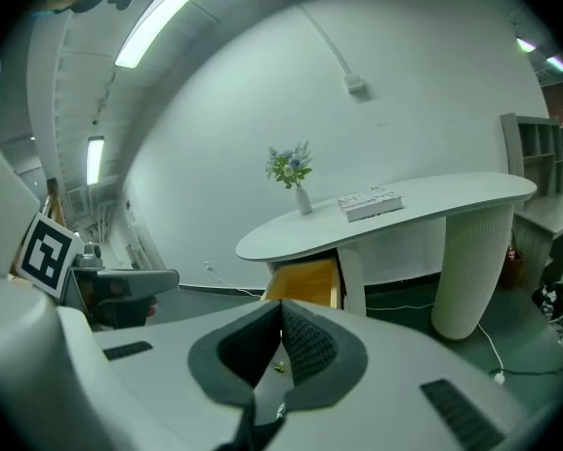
> Report the depth value at the point at (307, 281). Answer in a sentence.
Looking through the camera, the point at (307, 281) is about 0.538 meters away.
> Please tell me whether pixel (382, 138) or pixel (359, 209) is farther from the camera. Answer in a sentence.
Between pixel (382, 138) and pixel (359, 209), the one lying at greater depth is pixel (382, 138).
> how far between the point at (307, 281) and pixel (382, 138)
Answer in a sentence.
The segment joining the point at (307, 281) and pixel (382, 138) has a length of 0.802 meters.
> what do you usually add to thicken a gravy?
flour or cornstarch
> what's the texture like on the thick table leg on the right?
vertical ridges
> So how much further back is pixel (187, 265) than pixel (282, 222), then? Answer in a sentence.
Taking pixel (282, 222) as the reference, pixel (187, 265) is farther away by 1.011 meters.
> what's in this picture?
a wide-angle view past a robot gripper of a white table with a vase of flowers and a thick book-like object on it, against a plain wall in a room with ceiling lights.
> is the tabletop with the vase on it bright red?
no, it's white
